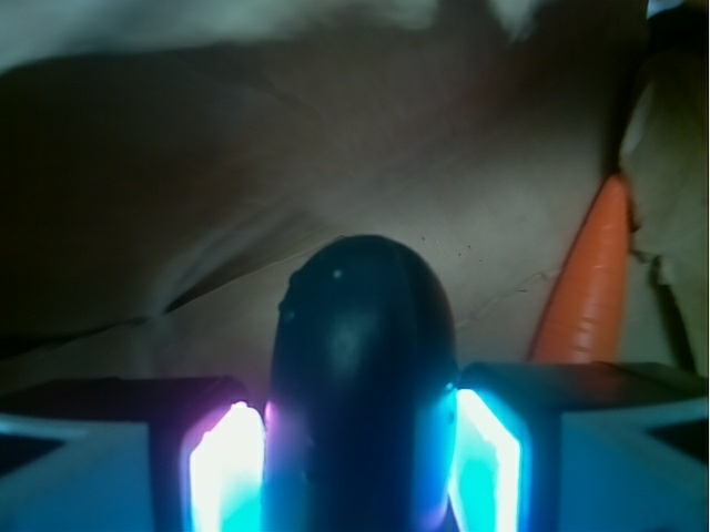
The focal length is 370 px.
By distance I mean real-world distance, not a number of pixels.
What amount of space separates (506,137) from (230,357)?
143 mm

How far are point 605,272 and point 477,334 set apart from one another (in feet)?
0.169

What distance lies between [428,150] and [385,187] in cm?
2.3

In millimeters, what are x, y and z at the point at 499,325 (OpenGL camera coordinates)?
(66, -22, -147)

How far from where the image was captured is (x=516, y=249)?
0.479 ft

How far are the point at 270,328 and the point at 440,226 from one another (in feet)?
0.265

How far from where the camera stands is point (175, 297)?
145mm

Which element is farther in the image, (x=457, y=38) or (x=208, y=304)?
(x=208, y=304)

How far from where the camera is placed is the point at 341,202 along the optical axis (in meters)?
0.147

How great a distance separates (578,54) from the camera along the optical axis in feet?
0.430

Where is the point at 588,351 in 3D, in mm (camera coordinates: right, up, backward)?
(90, -29, -126)

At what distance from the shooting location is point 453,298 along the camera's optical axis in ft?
0.487

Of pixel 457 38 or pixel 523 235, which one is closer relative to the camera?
pixel 457 38

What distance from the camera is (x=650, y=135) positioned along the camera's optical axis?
0.131m

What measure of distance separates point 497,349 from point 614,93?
0.116 meters

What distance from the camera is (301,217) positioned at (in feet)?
0.480

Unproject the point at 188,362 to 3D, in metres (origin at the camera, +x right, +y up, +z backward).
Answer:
(-0.063, -0.039, -0.152)

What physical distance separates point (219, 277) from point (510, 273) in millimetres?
119

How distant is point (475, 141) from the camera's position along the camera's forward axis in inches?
5.66

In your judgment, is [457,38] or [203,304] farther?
[203,304]

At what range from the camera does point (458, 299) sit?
5.83 inches
